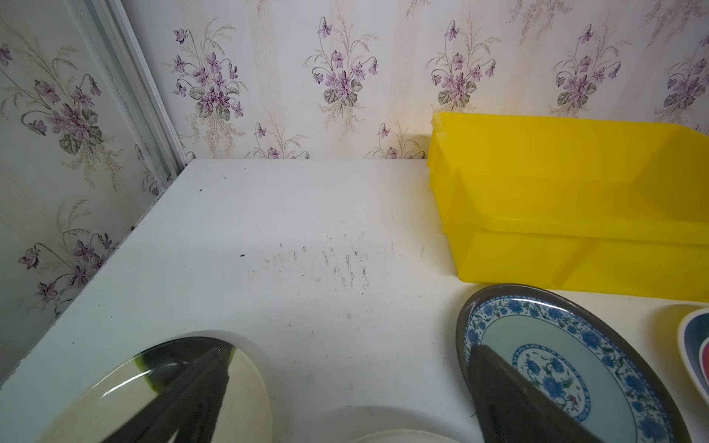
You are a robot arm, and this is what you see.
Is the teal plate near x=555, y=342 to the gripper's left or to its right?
right
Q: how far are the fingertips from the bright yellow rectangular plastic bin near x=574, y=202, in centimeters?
approx. 44.9 cm
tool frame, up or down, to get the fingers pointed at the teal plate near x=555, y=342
down
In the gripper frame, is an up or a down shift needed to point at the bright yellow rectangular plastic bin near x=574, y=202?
down
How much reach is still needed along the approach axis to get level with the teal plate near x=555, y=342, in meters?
approx. 0.088 m
